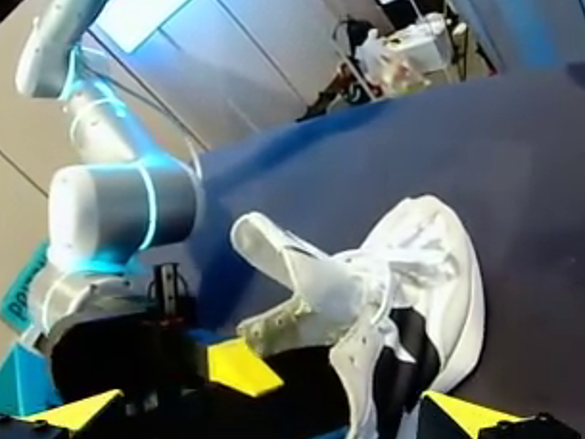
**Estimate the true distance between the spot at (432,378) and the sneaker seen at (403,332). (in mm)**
38

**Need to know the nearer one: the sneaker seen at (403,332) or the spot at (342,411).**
spot at (342,411)

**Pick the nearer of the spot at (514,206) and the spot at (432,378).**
spot at (432,378)

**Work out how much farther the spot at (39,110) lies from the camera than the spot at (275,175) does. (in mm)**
1161

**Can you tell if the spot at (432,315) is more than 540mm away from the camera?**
No.

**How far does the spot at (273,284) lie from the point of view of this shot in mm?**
469

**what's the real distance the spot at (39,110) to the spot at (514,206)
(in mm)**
2260

